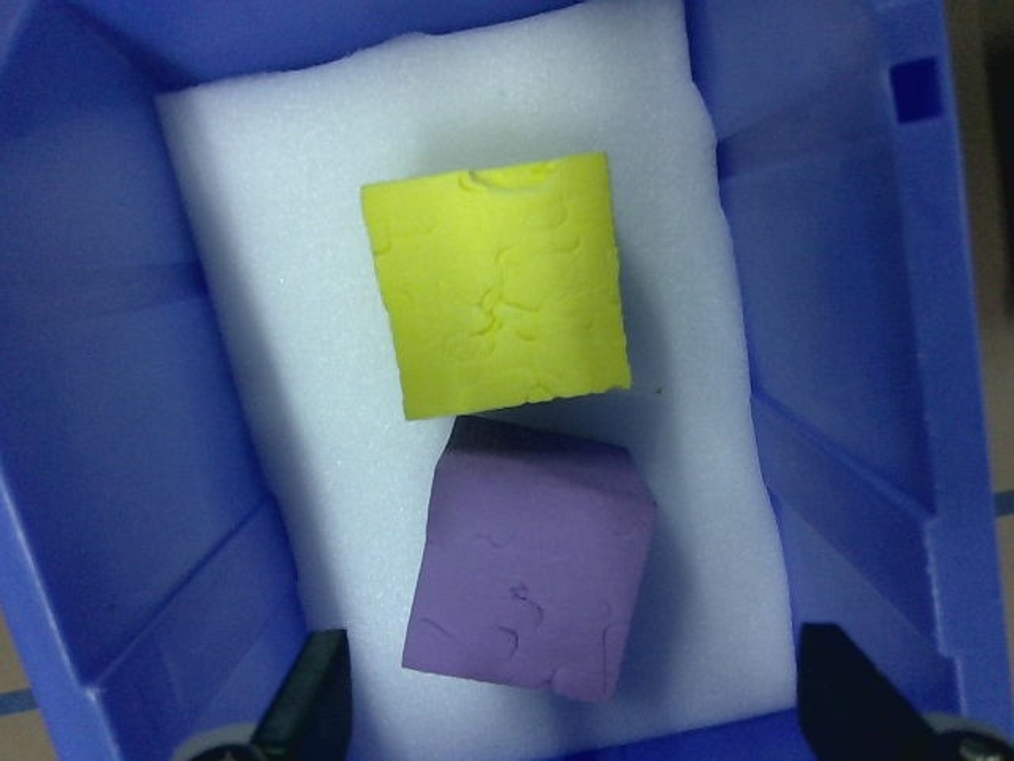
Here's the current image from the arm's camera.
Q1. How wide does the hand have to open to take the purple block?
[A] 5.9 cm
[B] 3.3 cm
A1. A

